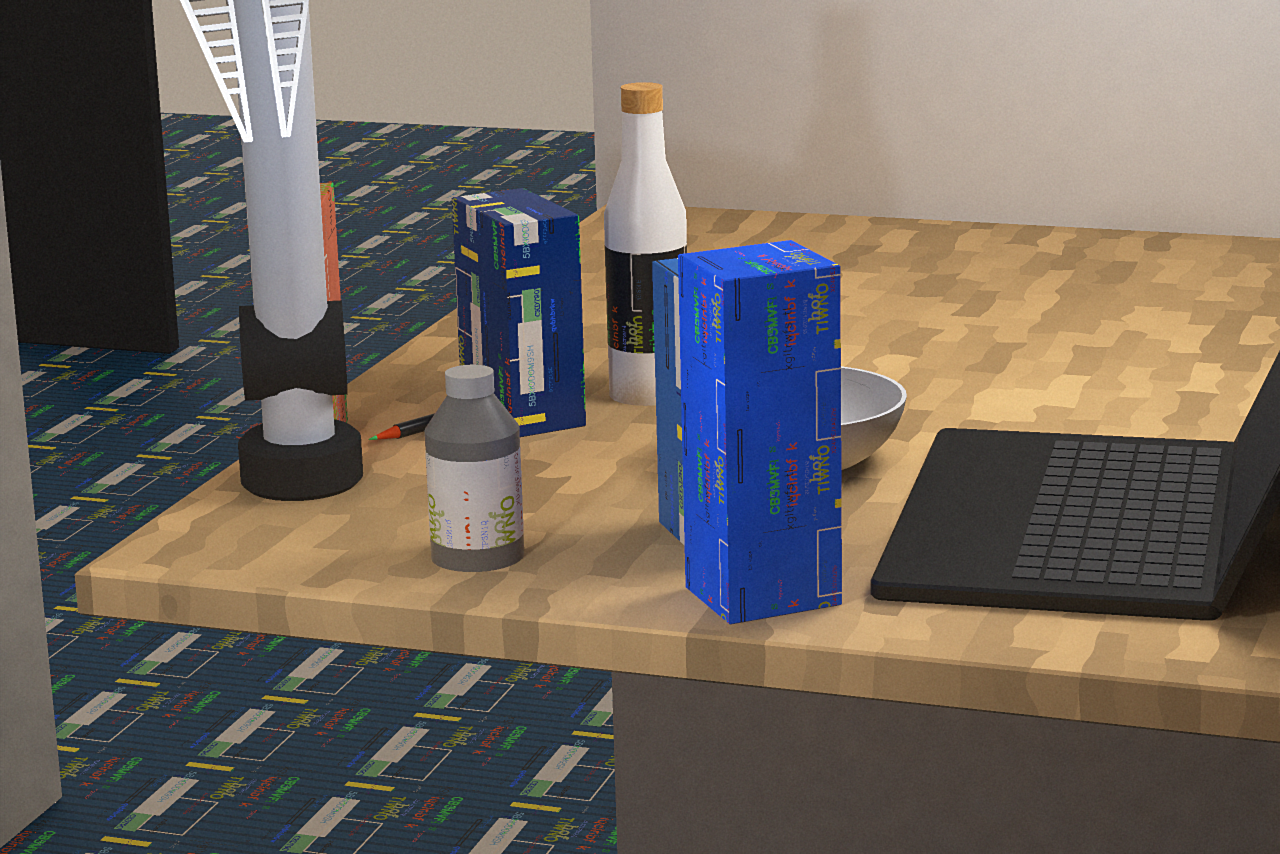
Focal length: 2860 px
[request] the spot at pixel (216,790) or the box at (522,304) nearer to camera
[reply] the box at (522,304)
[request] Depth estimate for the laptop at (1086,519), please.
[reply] approx. 1.80 m
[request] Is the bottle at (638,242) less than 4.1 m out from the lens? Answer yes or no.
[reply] yes
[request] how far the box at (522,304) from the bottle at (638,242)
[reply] approx. 0.11 m
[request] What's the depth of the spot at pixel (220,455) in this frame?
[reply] approx. 4.42 m
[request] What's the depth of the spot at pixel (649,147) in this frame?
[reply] approx. 2.05 m
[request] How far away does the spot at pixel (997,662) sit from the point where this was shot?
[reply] approx. 1.62 m
